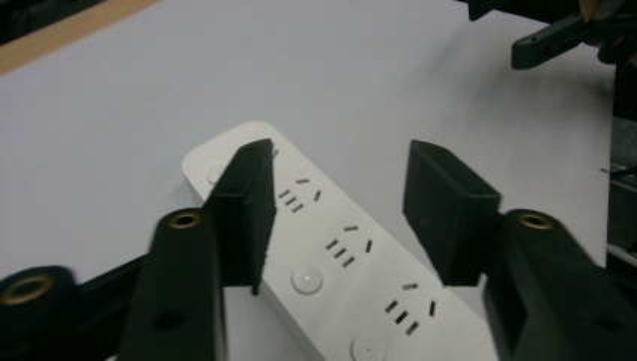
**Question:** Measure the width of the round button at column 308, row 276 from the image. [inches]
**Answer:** 0.6 inches

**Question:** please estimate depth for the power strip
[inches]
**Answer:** 6.0 inches

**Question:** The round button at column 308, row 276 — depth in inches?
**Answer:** 6.3 inches

